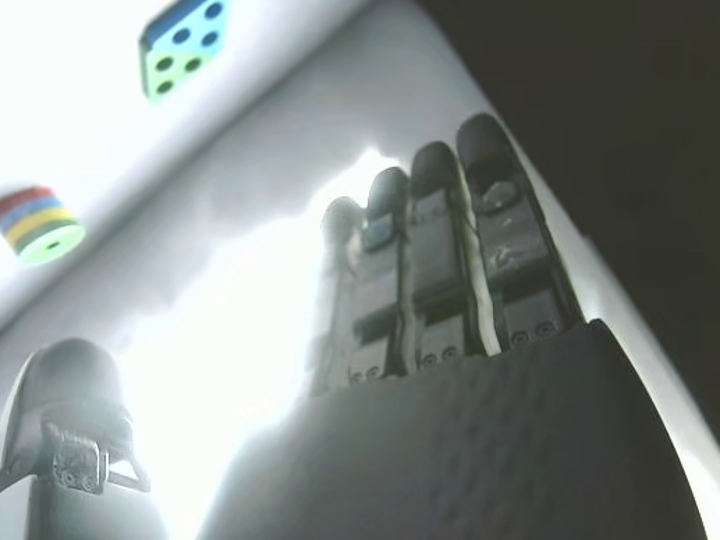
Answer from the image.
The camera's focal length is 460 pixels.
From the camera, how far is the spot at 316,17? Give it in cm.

It's 35.4 centimetres away.

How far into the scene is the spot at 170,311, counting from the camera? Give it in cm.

It's roughly 42.5 centimetres from the lens.

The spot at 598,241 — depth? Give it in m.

Somewhere near 0.380 metres.

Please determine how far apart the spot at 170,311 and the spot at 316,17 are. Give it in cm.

Around 27.6 centimetres, point to point.

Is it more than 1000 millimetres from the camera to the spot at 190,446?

no

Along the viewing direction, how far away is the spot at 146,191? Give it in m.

It's roughly 0.421 metres from the lens.

